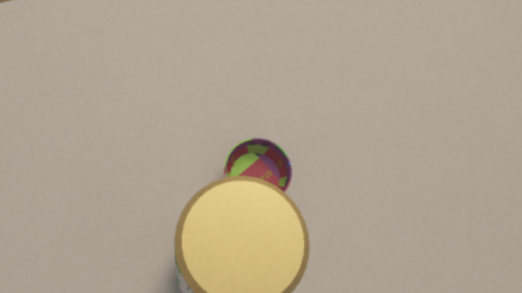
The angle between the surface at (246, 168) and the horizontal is 0 degrees.
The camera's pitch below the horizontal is 69 degrees.
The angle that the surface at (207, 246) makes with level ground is 0 degrees.
